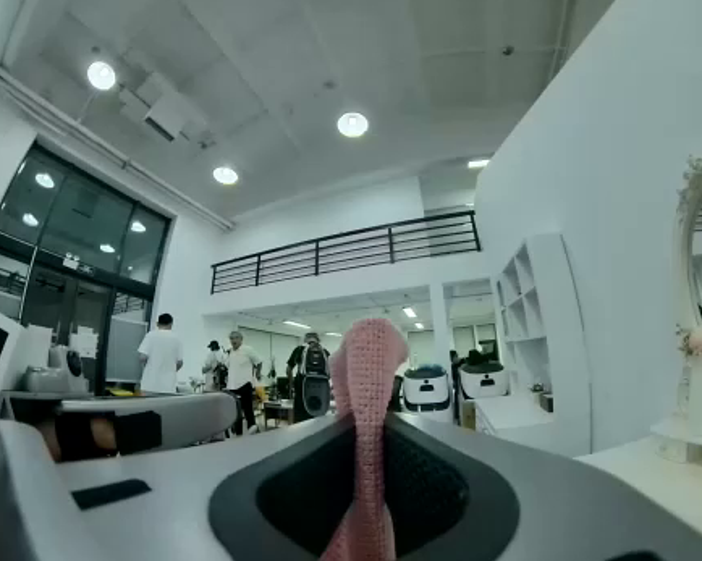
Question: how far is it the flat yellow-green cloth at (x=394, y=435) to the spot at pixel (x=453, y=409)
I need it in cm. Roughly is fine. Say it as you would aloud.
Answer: not found

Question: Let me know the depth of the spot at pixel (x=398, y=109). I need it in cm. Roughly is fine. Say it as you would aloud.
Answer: four hundred twenty centimetres

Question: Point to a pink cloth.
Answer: (x=364, y=442)

